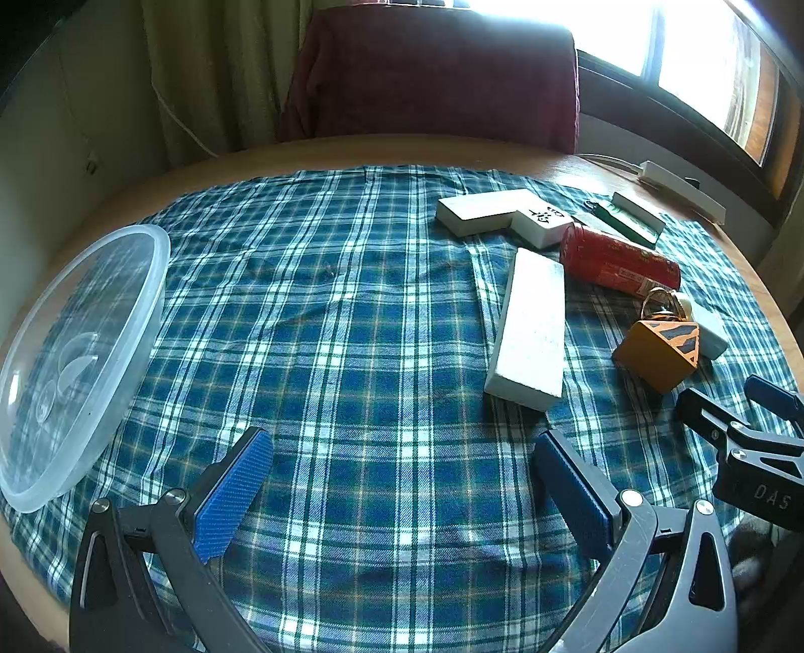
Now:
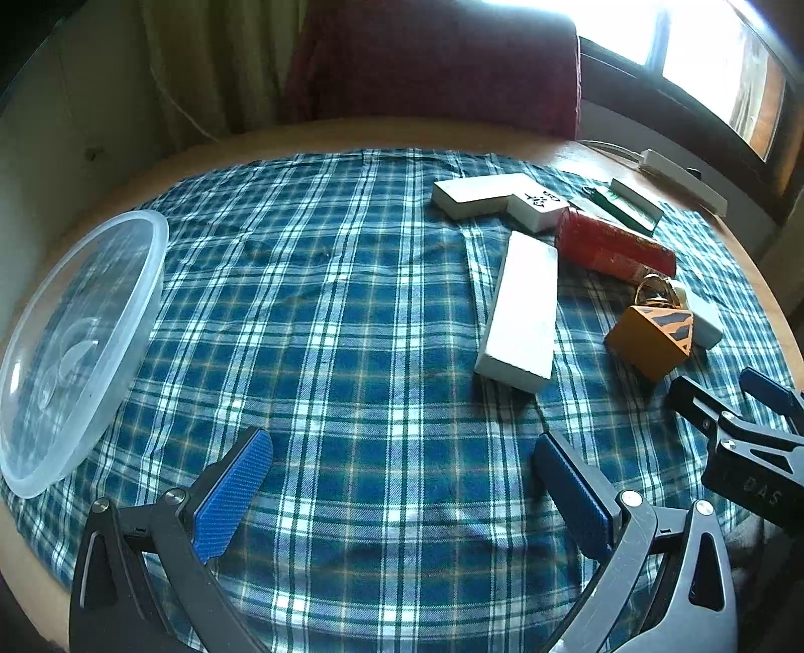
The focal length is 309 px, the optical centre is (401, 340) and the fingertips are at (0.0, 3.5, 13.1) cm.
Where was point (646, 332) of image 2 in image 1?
[654, 346]
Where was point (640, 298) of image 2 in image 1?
[647, 312]
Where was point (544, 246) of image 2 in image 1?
[550, 262]
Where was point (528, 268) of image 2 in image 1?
[535, 284]
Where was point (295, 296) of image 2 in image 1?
[299, 315]
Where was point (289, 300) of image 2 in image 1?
[293, 319]
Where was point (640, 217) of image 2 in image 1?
[642, 230]
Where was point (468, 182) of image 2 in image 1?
[471, 198]
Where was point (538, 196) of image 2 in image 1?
[542, 211]
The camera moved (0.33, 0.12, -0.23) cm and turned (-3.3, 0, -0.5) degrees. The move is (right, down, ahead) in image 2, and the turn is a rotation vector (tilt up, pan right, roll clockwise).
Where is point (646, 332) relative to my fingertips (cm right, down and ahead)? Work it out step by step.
Match in image 1: (654, 346)
Lens distortion: too large to triangulate
Depth by eye ≈ 11.2 cm
Right of the camera ≈ 11.7 cm
Down from the camera ≈ -0.4 cm
Offset = (right, down, depth) − fingertips = (11.7, -0.4, 11.2) − (0.0, 3.5, 13.1) = (11.7, -3.9, -1.9) cm
Is that point where the fingertips would close? no
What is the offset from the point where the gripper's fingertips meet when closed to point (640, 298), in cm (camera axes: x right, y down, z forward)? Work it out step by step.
Match in image 1: (647, 312)
Lens distortion: too large to triangulate
Depth by eye ≈ 15.5 cm
Right of the camera ≈ 15.6 cm
Down from the camera ≈ -2.8 cm
Offset = (right, down, depth) − fingertips = (15.6, -2.8, 15.5) − (0.0, 3.5, 13.1) = (15.6, -6.3, 2.4) cm
Is that point where the fingertips would close? no
